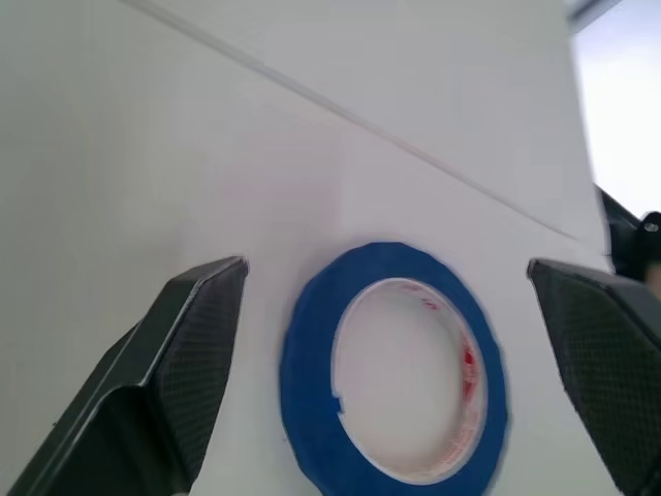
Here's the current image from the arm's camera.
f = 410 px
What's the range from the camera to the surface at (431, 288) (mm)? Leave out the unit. 198
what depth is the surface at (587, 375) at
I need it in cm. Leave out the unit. 7.8
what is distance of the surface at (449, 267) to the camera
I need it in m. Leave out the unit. 0.209
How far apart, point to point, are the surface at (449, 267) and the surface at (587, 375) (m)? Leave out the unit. 0.132
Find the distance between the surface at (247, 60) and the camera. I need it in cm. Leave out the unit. 19.2
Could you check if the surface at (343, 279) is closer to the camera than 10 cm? No
